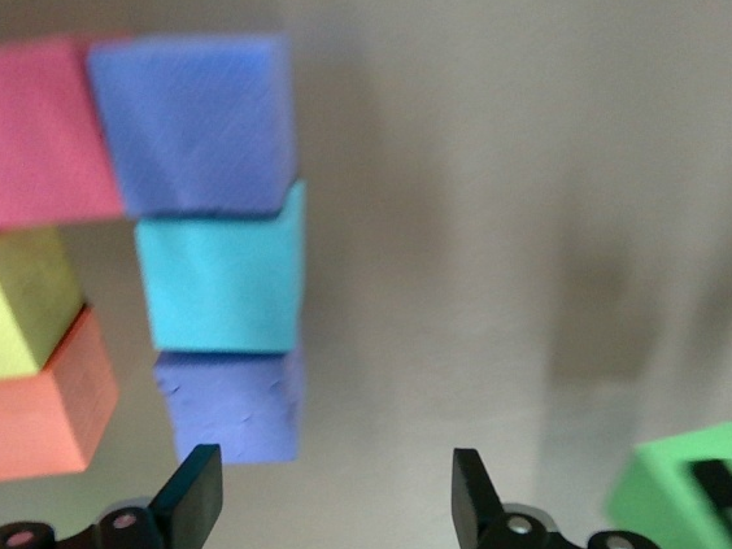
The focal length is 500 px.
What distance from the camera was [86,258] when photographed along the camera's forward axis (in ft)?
0.85

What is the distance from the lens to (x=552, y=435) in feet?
1.07

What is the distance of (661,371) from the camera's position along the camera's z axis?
0.31m

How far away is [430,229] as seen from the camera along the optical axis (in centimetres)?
25.8

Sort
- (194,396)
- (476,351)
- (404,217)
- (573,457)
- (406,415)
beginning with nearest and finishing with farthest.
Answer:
1. (194,396)
2. (404,217)
3. (476,351)
4. (406,415)
5. (573,457)

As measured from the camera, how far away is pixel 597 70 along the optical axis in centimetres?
22.6

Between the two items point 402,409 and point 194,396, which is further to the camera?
point 402,409

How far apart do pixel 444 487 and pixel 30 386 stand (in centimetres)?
25.9

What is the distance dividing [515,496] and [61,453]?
0.29 m

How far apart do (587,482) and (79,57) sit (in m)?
0.38

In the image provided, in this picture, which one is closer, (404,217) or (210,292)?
(210,292)

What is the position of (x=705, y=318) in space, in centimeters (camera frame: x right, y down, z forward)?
(19.8, 2.6, 28.9)

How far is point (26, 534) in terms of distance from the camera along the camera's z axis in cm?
10.0

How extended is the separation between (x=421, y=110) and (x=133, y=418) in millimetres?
248

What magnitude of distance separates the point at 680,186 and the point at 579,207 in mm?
51

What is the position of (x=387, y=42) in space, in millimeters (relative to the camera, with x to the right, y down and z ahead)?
(9, -100, 219)

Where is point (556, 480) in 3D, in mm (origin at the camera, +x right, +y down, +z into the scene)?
(134, 145, 346)

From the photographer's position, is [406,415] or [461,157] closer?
[461,157]

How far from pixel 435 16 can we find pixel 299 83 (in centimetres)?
6.5

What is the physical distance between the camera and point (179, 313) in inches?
8.28

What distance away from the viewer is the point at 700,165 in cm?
24.8

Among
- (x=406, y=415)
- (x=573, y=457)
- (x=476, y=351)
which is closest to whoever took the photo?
(x=476, y=351)

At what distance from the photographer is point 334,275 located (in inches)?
10.55
